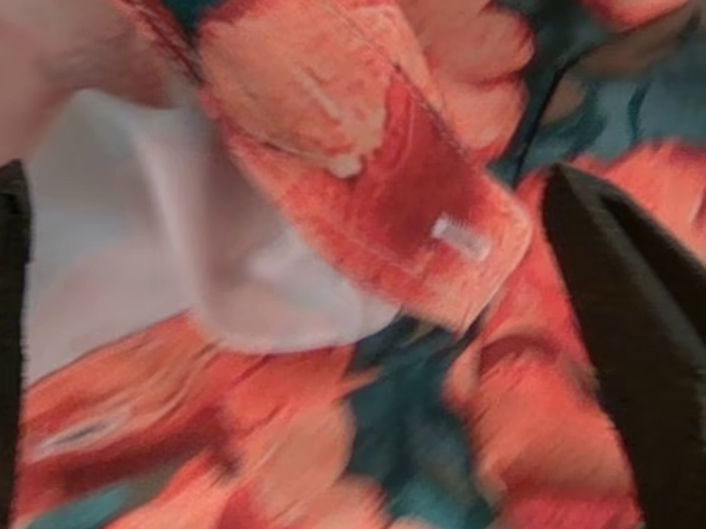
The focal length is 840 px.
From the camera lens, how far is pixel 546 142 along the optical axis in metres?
0.22

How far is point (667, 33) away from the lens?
0.20 m

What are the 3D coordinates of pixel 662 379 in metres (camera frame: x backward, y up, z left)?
(-0.093, -0.012, -0.031)

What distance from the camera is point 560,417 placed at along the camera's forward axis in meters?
0.24

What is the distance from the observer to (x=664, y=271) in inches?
3.98

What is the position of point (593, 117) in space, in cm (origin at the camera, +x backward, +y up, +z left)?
(-21.7, 3.7, -5.8)

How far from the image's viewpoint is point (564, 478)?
24.2 cm

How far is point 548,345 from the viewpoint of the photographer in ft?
0.78

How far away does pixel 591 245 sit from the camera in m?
0.11

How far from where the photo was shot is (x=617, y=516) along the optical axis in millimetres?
239

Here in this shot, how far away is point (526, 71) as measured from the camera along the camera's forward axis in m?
0.21
